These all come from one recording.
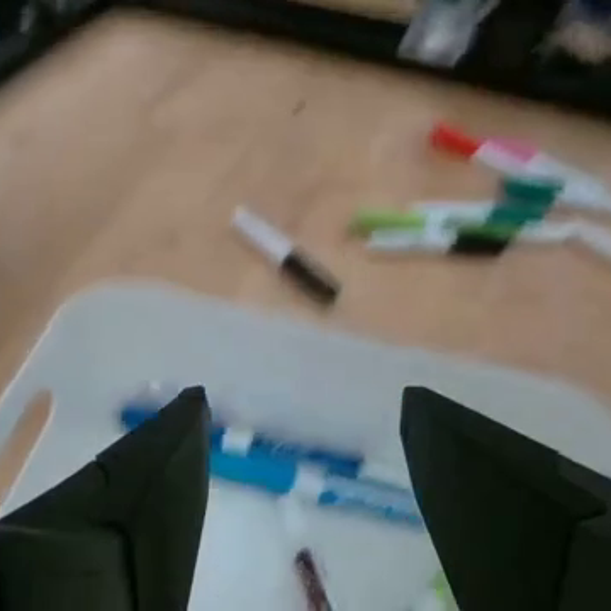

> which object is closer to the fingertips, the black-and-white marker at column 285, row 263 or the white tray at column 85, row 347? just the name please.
The white tray
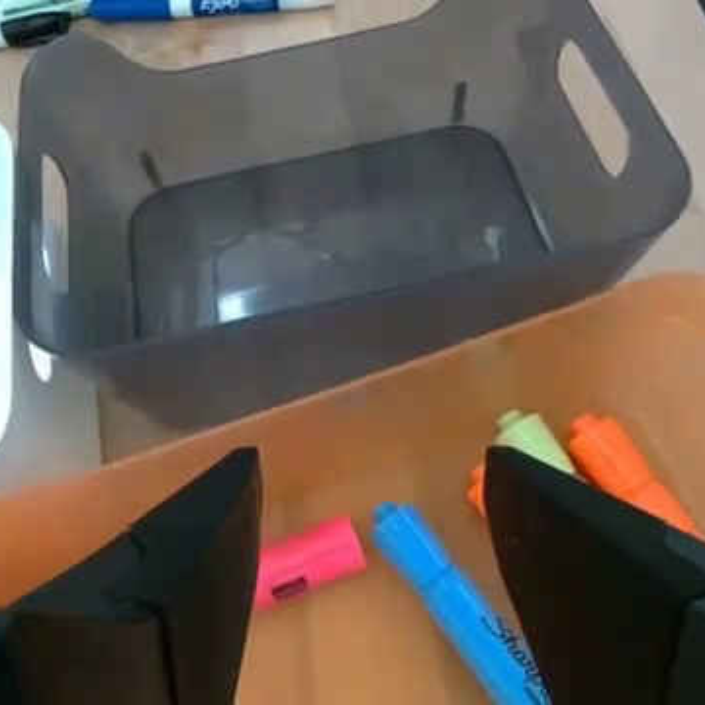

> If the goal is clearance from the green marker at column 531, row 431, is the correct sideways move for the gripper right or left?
Left
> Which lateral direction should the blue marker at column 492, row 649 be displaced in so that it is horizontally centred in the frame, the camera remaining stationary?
Left
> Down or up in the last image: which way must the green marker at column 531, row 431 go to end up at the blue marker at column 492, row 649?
Down
